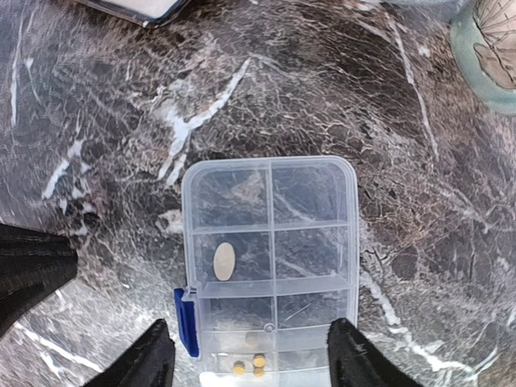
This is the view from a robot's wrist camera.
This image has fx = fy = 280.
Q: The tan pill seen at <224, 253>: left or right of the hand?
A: left
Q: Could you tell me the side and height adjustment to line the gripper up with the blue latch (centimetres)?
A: left by 2.5 cm; up by 0.7 cm
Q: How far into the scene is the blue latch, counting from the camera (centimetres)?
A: 9.6 cm
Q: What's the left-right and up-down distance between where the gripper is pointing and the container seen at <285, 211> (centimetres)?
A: right by 1.5 cm; up by 2.9 cm
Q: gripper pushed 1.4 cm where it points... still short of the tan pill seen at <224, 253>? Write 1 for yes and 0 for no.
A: 1
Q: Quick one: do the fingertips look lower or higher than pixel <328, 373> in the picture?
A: higher
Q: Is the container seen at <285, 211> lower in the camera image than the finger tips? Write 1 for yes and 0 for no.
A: 0
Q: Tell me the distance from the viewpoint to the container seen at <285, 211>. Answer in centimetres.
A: 11.9 cm
